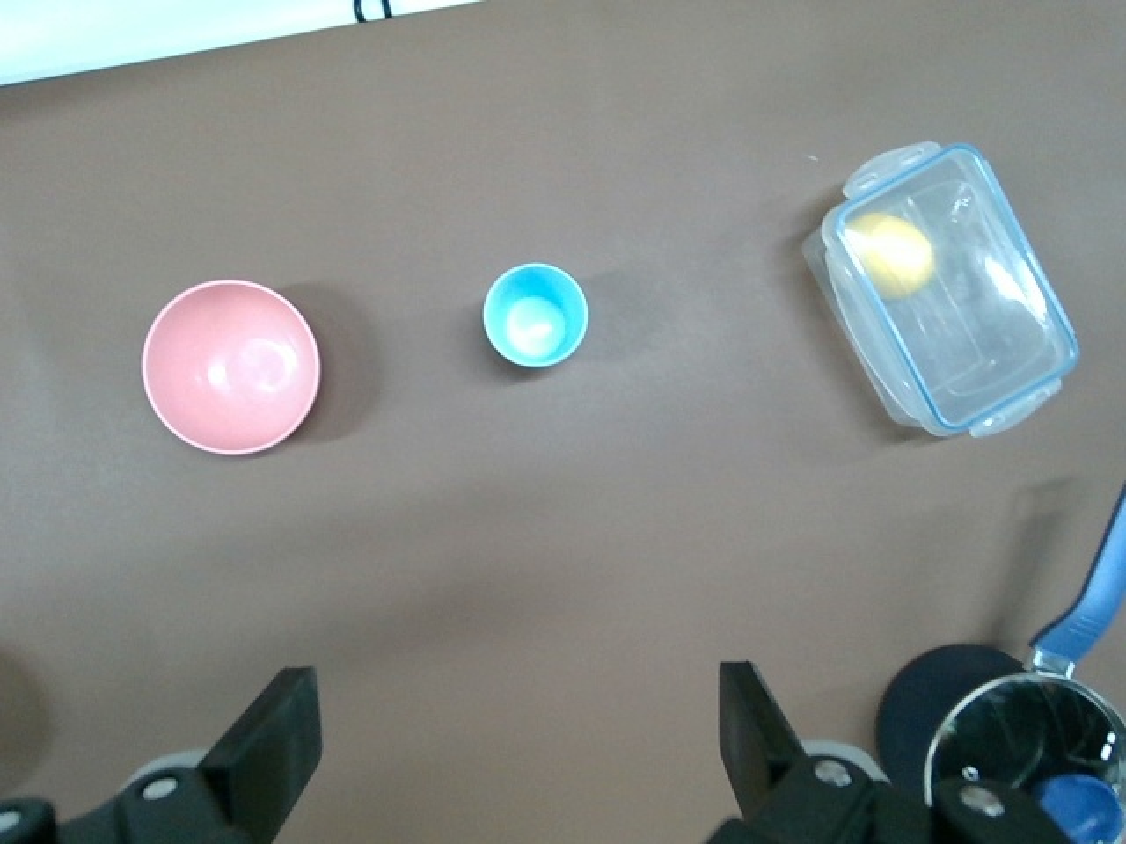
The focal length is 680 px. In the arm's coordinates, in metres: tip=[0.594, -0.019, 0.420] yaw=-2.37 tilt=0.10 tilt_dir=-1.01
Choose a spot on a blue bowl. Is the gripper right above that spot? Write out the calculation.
Blue bowl: pixel (533, 306)
Going straight down, the gripper lands at: (540, 484)
Gap right in the image ≈ -0.004 m
Gap up in the image ≈ 0.151 m
Image right, in the arm's axes = (cos(yaw), sin(yaw)) = (cos(-2.37), sin(-2.37)) = (-0.717, -0.697)
Image up, in the arm's axes = (-sin(yaw), cos(yaw)) = (0.697, -0.717)
Move = gap right · image right + gap up · image up = -0.004 · (-0.717, -0.697) + 0.151 · (0.697, -0.717) = (0.108, -0.105) m
Goal = tip + move = (0.594, -0.019) + (0.108, -0.105) = (0.702, -0.124) m
Distance to move = √(0.108² + (-0.105)²) = 0.151 m
Lined up (within 0.02 m)? 0.151 ≥ 0.02, so no
